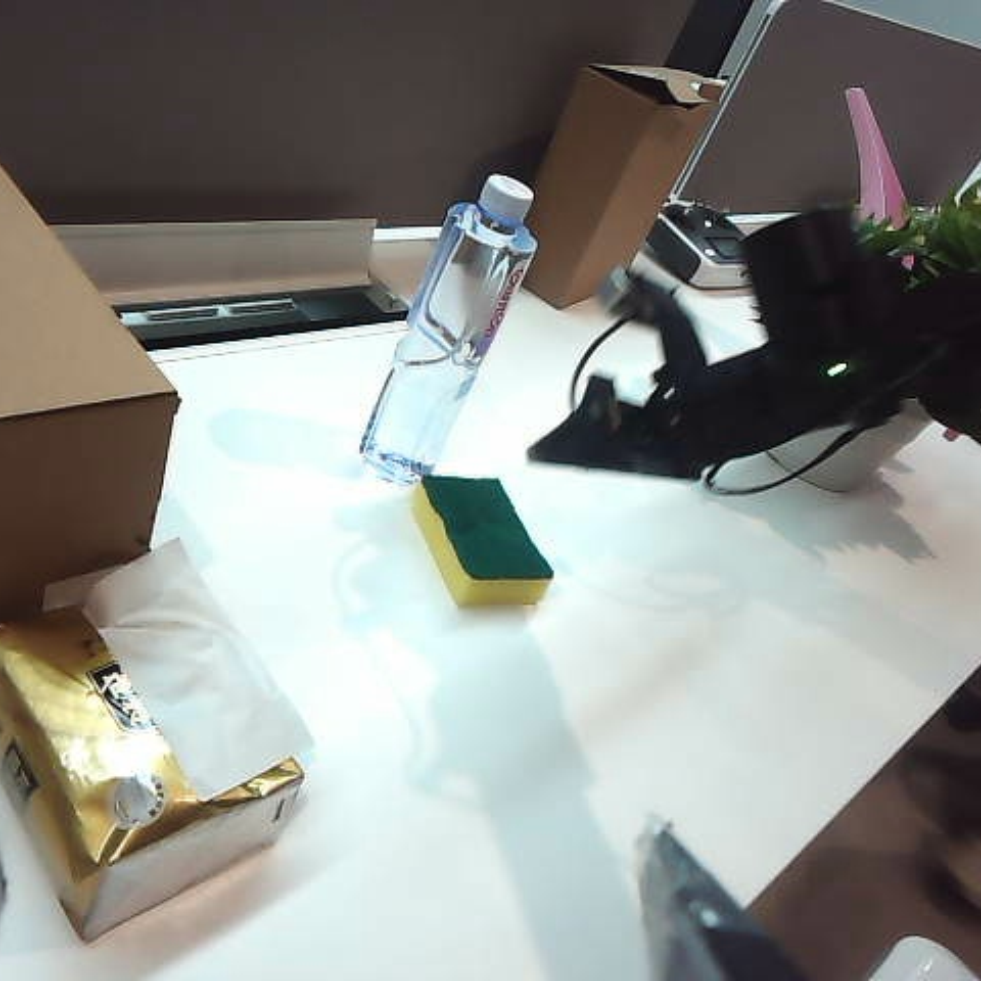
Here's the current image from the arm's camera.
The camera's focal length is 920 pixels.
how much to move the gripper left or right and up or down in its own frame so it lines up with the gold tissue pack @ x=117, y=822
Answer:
left by 0.111 m, then down by 0.221 m
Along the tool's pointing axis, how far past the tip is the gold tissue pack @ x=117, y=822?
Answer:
0.200 m
